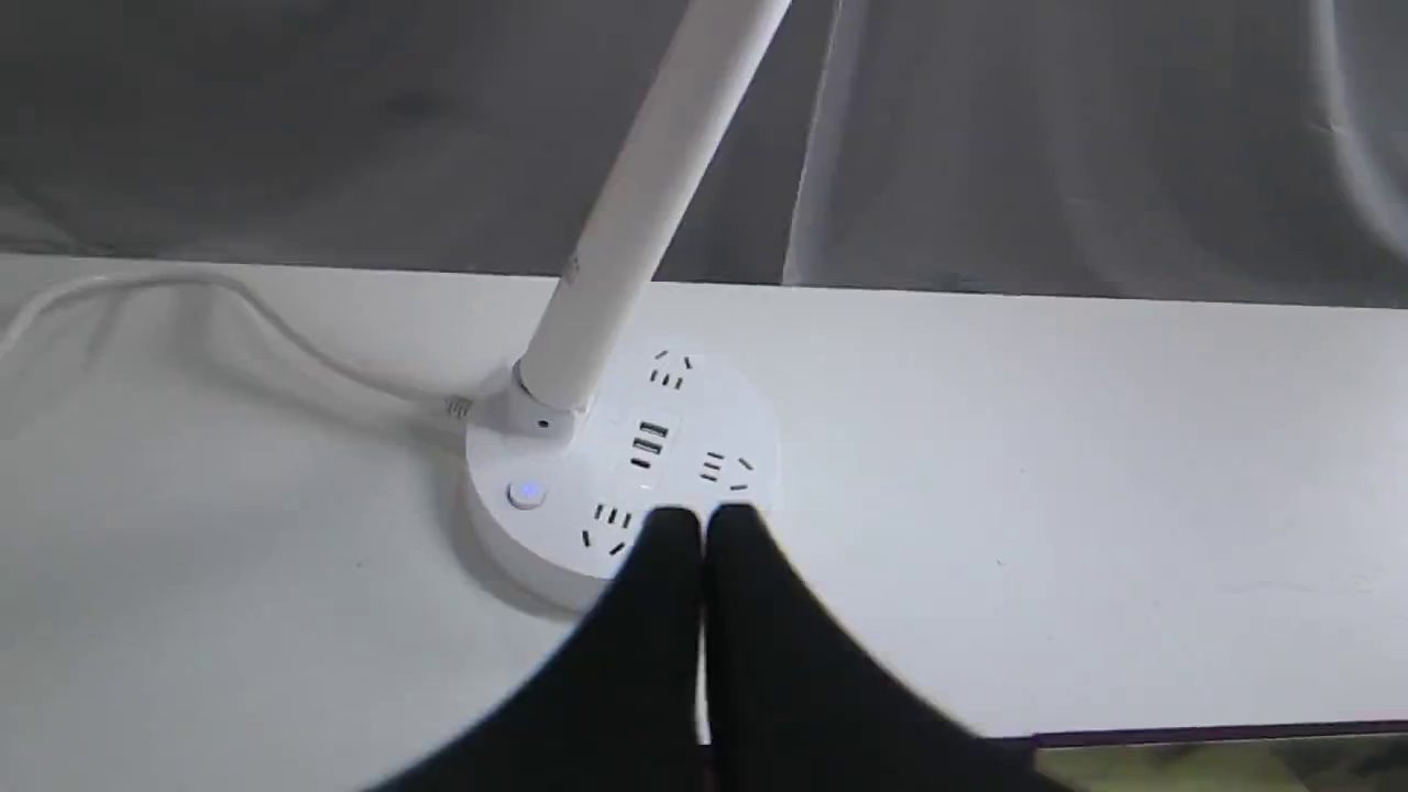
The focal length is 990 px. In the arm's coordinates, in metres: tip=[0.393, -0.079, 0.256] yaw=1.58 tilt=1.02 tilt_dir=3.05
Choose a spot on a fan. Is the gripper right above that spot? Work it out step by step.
Fan: at (650, 213)
Going straight down, the gripper lands: below the picture
Error right in the picture ~ 0.005 m
Error up in the picture ~ 0.172 m
Picture right, in the arm's axes = (cos(yaw), sin(yaw)) = (cos(1.58), sin(1.58)) = (-0.009, 1.000)
Picture up, in the arm's axes = (-sin(yaw), cos(yaw)) = (-1.000, -0.009)
Move = error right * picture right + error up * picture up = 0.005 * (-0.009, 1.000) + 0.172 * (-1.000, -0.009) = (-0.172, 0.003) m
Target = tip + move = (0.393, -0.079) + (-0.172, 0.003) = (0.221, -0.076) m
Distance to move = sqrt((-0.172)**2 + 0.003**2) = 0.172 m
Lined up (within 0.02 m)? 0.172 >= 0.02, so no
